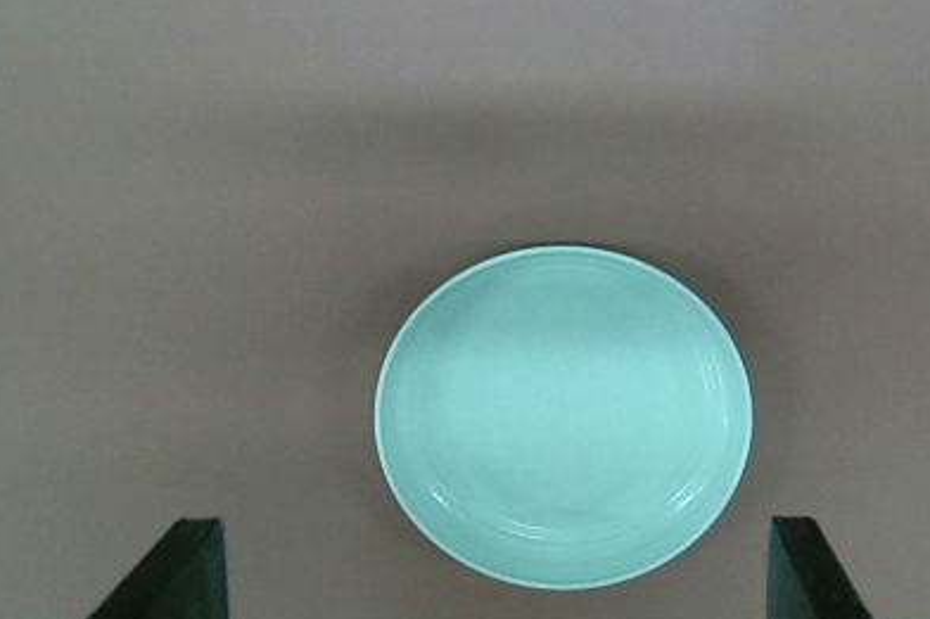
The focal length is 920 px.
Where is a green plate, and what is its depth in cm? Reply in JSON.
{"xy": [563, 394], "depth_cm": 50.3}
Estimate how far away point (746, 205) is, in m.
0.48
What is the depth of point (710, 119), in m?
0.47
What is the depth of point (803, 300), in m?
0.49
